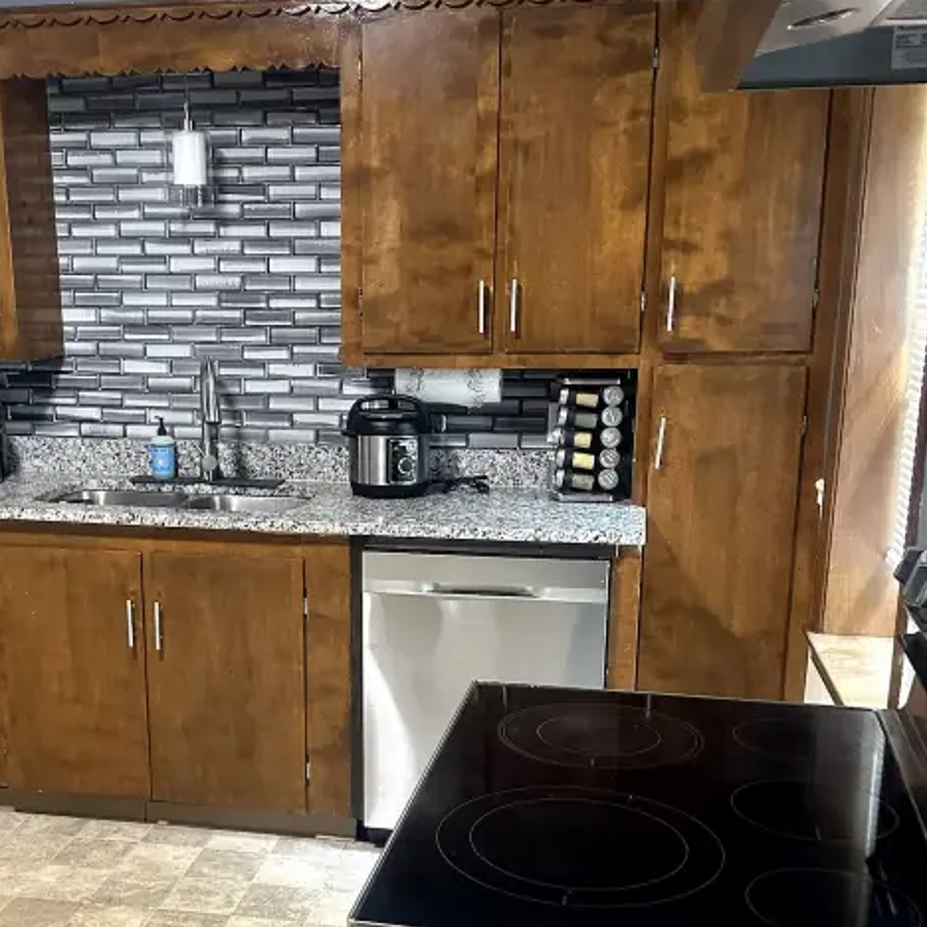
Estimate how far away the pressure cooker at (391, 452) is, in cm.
369.5
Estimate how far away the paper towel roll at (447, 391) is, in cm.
387.3
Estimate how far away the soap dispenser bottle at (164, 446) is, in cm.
406.2
